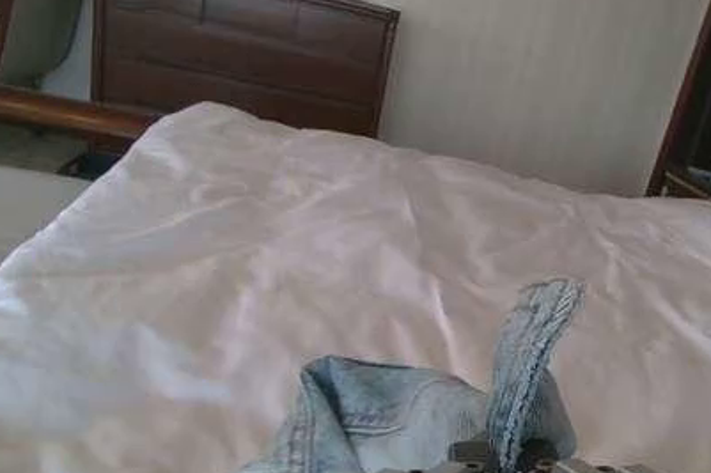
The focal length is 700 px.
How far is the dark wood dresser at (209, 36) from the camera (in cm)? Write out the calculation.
True span: about 114.2 cm
Edge pixels: (94, 22), (389, 60)
Span in the image = sqrt((389 - 94)^2 + (60 - 22)^2) = 297 px
Distance from the camera = focal length * true span / span in the image = 700 * 114.2 / 297 = 269.2 cm
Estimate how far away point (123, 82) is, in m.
2.759
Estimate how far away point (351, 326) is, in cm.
69.9
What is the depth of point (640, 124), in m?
3.743
